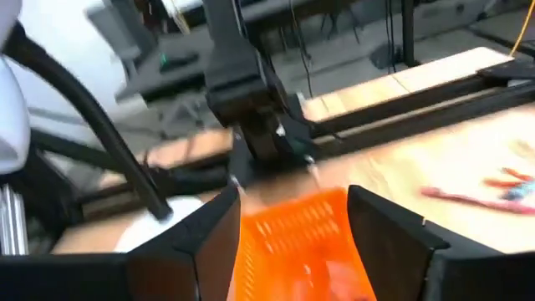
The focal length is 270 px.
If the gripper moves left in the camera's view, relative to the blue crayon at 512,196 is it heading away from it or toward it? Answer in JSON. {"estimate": "away from it"}
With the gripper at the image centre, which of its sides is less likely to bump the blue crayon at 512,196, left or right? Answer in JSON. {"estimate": "left"}
